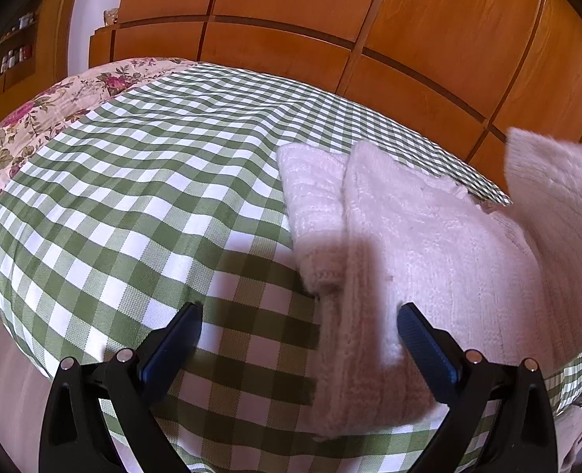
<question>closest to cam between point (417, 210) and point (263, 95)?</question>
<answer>point (417, 210)</answer>
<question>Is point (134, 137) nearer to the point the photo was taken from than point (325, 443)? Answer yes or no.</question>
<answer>no</answer>
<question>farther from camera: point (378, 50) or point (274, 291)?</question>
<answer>point (378, 50)</answer>
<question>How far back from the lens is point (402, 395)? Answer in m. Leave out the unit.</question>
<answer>0.086</answer>
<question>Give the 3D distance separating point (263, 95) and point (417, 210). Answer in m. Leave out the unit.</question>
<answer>0.305</answer>
